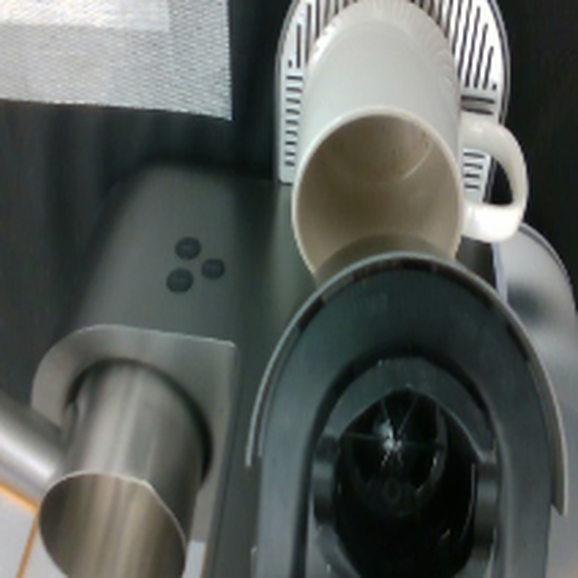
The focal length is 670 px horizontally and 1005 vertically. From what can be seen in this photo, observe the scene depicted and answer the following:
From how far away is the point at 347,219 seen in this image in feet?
1.423

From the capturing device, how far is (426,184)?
16.74 inches

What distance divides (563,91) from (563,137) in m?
0.024

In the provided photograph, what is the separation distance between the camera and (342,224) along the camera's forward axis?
429 mm

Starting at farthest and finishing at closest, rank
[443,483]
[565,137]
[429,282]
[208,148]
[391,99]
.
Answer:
[208,148] → [565,137] → [391,99] → [443,483] → [429,282]

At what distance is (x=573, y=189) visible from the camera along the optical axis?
0.473 metres

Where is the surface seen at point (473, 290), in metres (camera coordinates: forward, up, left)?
(0.216, 0.000, -0.060)

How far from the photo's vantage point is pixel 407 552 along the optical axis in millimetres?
234

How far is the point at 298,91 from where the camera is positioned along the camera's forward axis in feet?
1.455

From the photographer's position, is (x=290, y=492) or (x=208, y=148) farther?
(x=208, y=148)

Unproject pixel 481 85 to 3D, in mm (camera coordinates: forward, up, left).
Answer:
(425, 86, -122)

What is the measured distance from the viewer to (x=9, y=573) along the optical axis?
0.686m

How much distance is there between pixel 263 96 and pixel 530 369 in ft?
0.964

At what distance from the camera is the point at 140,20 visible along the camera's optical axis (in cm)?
46.3

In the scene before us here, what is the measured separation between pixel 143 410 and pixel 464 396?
0.243m

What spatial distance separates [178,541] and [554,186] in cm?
30.4

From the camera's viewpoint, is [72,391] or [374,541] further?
[72,391]

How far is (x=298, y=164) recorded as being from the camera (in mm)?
366

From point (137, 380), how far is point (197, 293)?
0.167 feet

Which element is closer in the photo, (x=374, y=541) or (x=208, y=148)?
(x=374, y=541)

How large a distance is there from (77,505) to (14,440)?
0.054 metres

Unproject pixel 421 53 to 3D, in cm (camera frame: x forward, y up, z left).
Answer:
(38.8, 9.1, -7.6)

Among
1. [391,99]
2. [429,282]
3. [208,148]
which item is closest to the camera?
[429,282]
